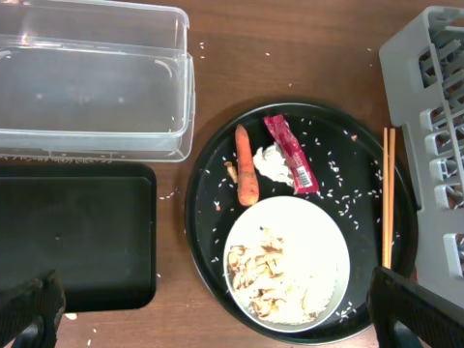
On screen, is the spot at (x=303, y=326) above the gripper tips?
no

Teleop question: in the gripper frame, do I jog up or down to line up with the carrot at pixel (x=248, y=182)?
down

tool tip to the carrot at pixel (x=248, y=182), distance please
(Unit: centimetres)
36.3

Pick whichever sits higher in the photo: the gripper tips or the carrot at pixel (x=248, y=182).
the carrot at pixel (x=248, y=182)

